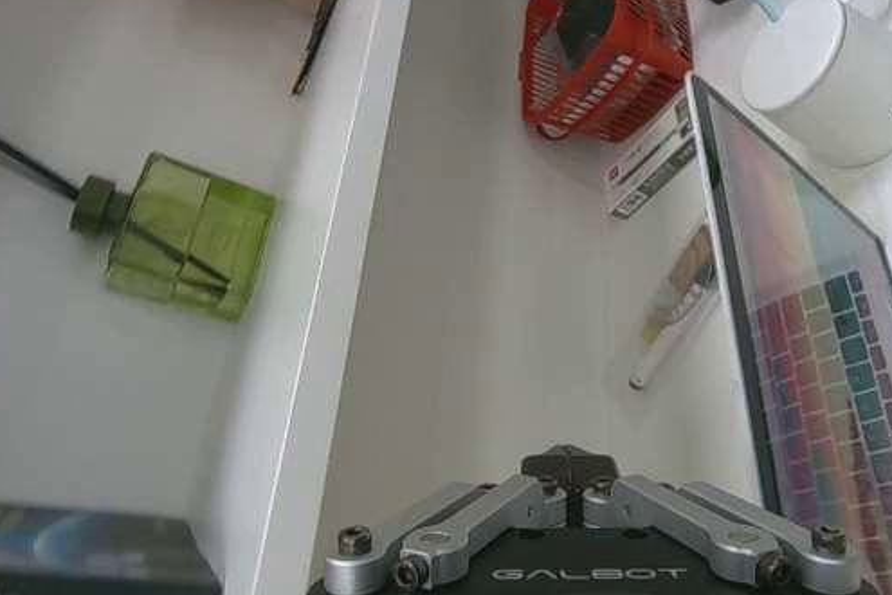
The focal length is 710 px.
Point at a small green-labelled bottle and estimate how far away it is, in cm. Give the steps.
Location: (190, 229)
Edges: (151, 297), (186, 165)
Apparent size = sqrt((186 - 151)^2 + (297 - 165)^2) = 137 px
Real size ≈ 9.4 cm
Distance = focal length * real size / apparent size = 710 * 9.4 / 137 = 48.7 cm
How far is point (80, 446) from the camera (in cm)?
45.2
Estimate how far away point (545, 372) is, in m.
0.612
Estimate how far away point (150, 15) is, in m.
0.562
